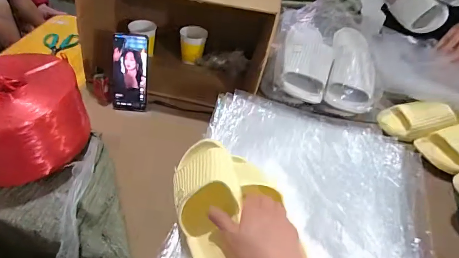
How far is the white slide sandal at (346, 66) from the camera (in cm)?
77.2
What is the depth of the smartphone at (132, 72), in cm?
72.0
